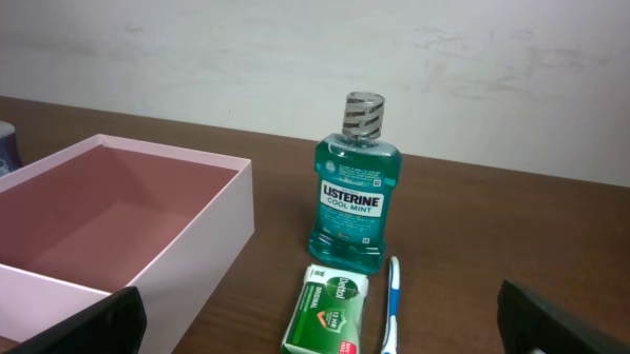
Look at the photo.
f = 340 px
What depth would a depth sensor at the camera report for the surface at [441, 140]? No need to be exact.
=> Around 601 mm.
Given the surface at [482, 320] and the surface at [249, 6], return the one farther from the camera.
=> The surface at [249, 6].
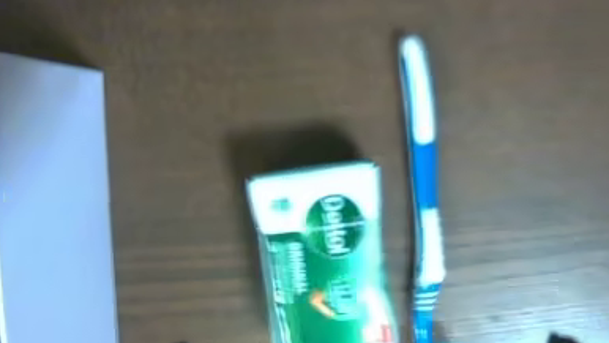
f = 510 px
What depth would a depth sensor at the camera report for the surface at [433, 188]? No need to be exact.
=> Around 243 mm.
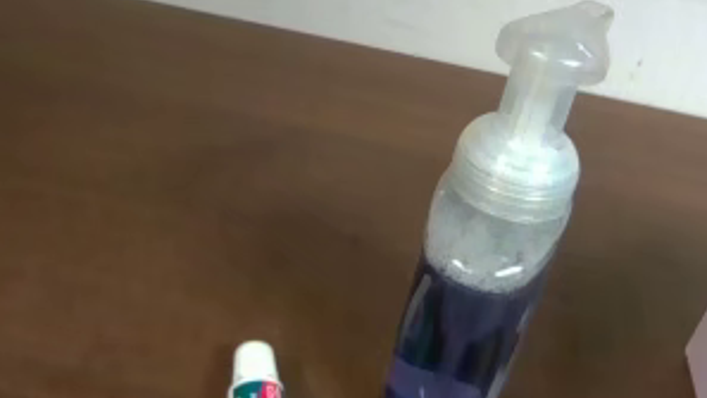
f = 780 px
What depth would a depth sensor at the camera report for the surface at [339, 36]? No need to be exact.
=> Around 631 mm.
